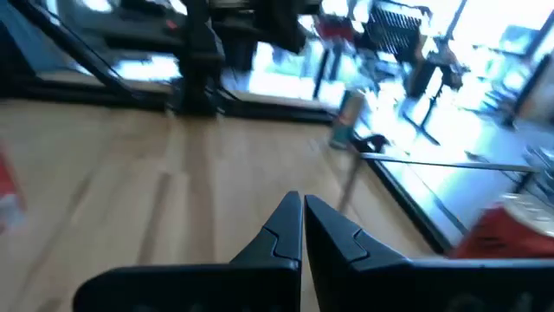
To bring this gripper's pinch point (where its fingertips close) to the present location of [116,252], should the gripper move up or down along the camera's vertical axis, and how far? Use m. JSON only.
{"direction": "down", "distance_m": 0.092}

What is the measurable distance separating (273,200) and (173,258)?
17.3cm

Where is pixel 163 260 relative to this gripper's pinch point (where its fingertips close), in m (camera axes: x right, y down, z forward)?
(-0.150, 0.102, 0.217)

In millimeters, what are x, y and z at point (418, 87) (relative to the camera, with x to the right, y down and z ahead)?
(1738, -877, 3572)

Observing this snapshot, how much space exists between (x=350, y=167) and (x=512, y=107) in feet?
15.33

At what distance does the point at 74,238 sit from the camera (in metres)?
0.33

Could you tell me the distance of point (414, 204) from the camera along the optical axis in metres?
0.48

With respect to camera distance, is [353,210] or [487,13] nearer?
[353,210]

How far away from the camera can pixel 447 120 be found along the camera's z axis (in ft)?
12.05

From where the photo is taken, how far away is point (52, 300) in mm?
269

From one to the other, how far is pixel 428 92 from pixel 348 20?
5.801 ft

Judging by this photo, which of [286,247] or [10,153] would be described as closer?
[286,247]

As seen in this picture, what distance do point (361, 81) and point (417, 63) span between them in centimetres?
125.2

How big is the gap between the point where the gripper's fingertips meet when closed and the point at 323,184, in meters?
0.41

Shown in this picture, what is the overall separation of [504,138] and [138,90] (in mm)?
4226

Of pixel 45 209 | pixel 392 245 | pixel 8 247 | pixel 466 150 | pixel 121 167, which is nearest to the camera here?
pixel 8 247

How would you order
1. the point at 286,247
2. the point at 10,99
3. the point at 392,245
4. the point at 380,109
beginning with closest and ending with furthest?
the point at 286,247
the point at 392,245
the point at 10,99
the point at 380,109

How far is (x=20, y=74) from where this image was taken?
56.8 cm

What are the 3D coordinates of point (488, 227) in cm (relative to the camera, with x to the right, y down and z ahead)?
(18.8, 6.4, 25.3)

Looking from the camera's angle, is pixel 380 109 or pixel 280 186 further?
pixel 380 109

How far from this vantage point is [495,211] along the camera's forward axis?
0.25 metres

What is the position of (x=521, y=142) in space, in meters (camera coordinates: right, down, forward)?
(2.983, -0.177, 3.472)

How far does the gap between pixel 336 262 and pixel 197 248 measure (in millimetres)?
322

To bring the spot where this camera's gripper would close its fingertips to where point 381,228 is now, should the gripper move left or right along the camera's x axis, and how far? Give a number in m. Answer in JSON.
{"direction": "right", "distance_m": 0.147}

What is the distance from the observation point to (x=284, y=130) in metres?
0.67

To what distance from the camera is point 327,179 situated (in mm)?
531

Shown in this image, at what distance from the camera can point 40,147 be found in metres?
0.45
